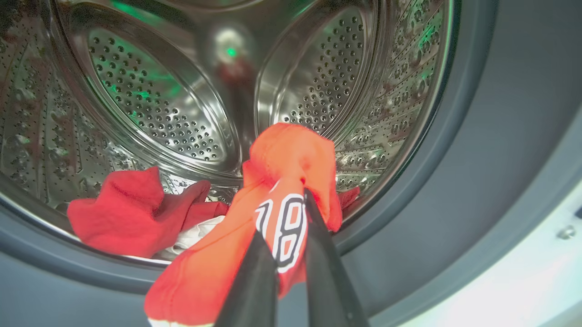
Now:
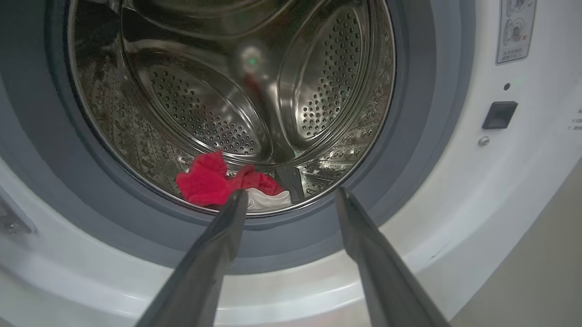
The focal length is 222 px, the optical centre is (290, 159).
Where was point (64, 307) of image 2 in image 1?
out of view
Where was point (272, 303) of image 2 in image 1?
out of view
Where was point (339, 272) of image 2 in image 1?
out of view
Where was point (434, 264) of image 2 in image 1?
out of view
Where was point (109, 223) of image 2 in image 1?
out of view
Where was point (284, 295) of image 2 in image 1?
out of view
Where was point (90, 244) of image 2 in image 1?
out of view
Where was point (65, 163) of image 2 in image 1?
out of view
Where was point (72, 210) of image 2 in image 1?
out of view
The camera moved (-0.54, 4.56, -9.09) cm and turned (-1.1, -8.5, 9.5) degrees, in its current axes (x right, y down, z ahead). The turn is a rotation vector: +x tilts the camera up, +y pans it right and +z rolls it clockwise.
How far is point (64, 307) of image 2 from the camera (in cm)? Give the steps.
Match in image 1: out of view, so can't triangulate
Estimated depth ≈ 22.0 cm
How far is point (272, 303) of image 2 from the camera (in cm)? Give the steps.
Match in image 1: out of view, so can't triangulate
Estimated depth ≈ 27.4 cm
